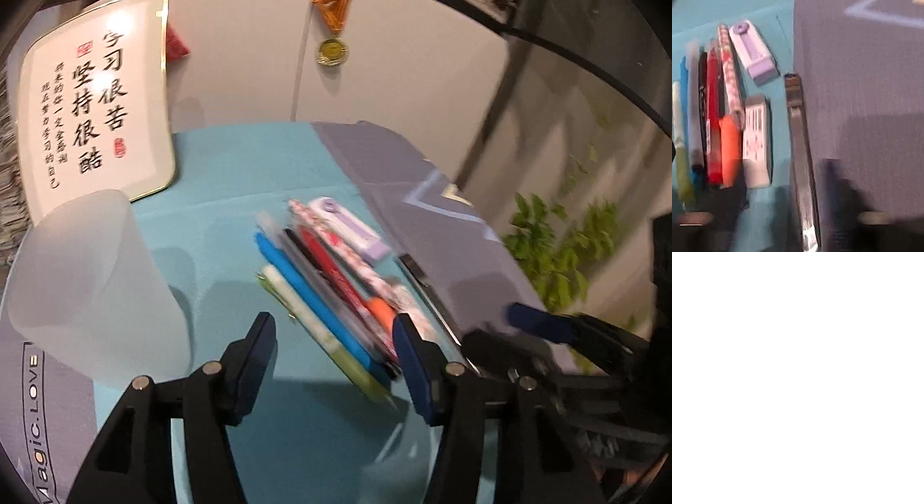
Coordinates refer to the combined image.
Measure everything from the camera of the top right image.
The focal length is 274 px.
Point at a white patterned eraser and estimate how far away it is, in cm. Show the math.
Position in the image: (757, 143)
Edges: (743, 142), (771, 141)
Size in pixels = √((771 - 743)² + (142 - 141)²) = 28 px
True size ≈ 1.8 cm
Distance from the camera = focal length · true size / size in pixels = 274 · 1.8 / 28 = 17.6 cm
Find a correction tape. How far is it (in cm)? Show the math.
Position in the image: (754, 50)
Edges: (739, 59), (766, 45)
Size in pixels = √((766 - 739)² + (59 - 45)²) = 30 px
True size ≈ 2.4 cm
Distance from the camera = focal length · true size / size in pixels = 274 · 2.4 / 30 = 21.9 cm
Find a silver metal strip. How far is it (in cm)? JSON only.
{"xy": [803, 161], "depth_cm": 16.0}
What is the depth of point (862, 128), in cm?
16.3
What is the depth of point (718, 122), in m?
0.185
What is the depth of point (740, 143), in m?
0.171
